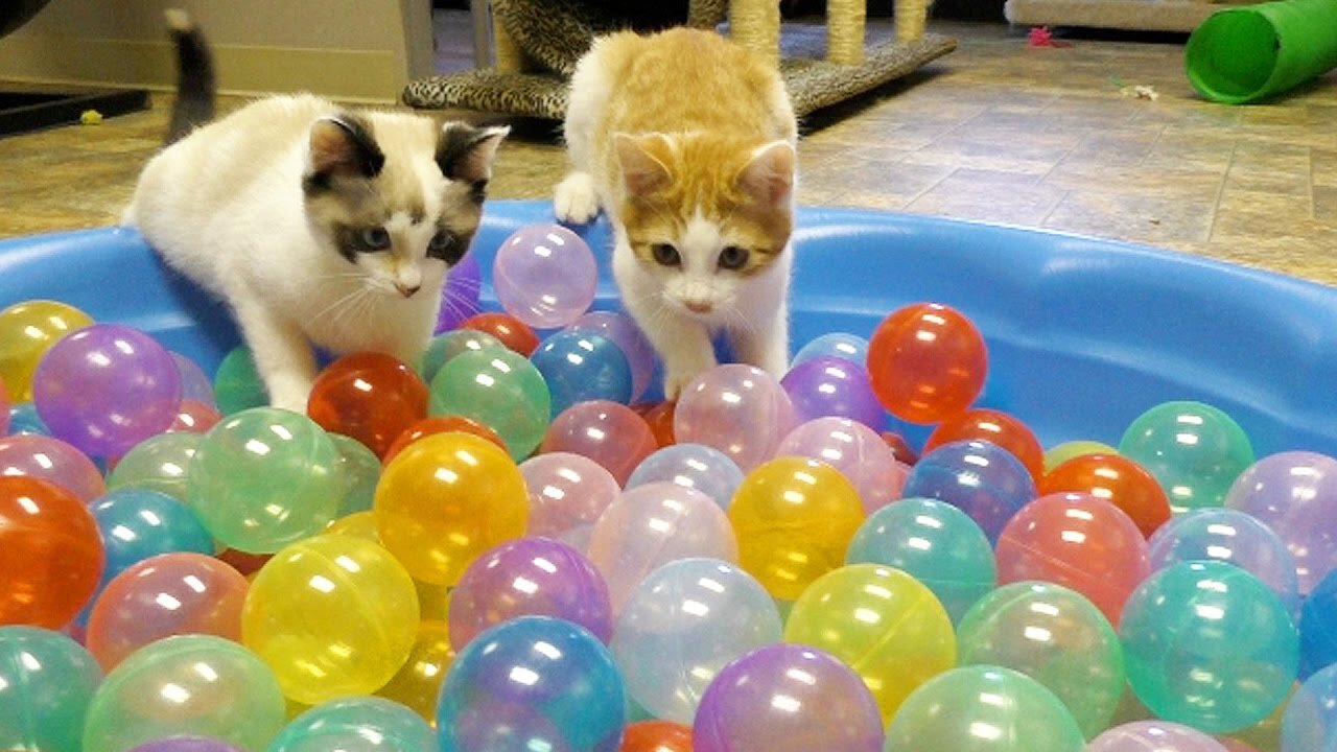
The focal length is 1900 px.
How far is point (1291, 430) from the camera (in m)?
0.967
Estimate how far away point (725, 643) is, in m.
0.726
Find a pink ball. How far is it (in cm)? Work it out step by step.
Location: (1075, 548)
Edges: (1003, 529), (1150, 569)
Span in pixels = √((1150 − 1003)² + (569 − 529)²) = 152 px
True span ≈ 6.4 cm
Distance from the camera = focal length × true span ÷ span in pixels = 1900 × 6.4 ÷ 152 = 80.0 cm
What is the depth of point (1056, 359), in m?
1.083
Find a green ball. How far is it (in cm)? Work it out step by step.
Location: (1050, 647)
Edges: (977, 603), (1122, 691)
Span in pixels = √((1122 − 977)² + (691 − 603)²) = 170 px
True span ≈ 6.5 cm
Distance from the camera = focal length × true span ÷ span in pixels = 1900 × 6.5 ÷ 170 = 72.6 cm
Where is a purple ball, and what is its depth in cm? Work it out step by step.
Location: (530, 589)
Edges: (451, 594), (605, 584)
Span in pixels = √((605 − 451)² + (594 − 584)²) = 154 px
True span ≈ 6.1 cm
Distance from the camera = focal length × true span ÷ span in pixels = 1900 × 6.1 ÷ 154 = 75.3 cm
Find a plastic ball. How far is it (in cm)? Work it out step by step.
Location: (984, 717)
Edges: (896, 713), (1075, 722)
Span in pixels = √((1075 − 896)² + (722 − 713)²) = 179 px
True span ≈ 6.2 cm
Distance from the camera = focal length × true span ÷ span in pixels = 1900 × 6.2 ÷ 179 = 65.8 cm
